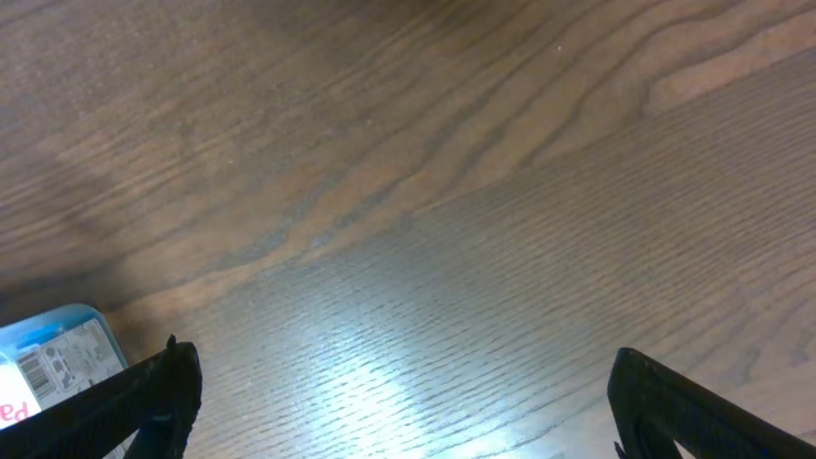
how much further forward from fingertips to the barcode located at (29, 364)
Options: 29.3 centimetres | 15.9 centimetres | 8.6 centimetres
8.6 centimetres
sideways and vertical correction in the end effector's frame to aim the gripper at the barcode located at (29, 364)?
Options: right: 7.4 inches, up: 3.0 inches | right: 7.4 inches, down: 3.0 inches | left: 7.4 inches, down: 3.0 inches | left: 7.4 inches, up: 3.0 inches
left: 7.4 inches, down: 3.0 inches
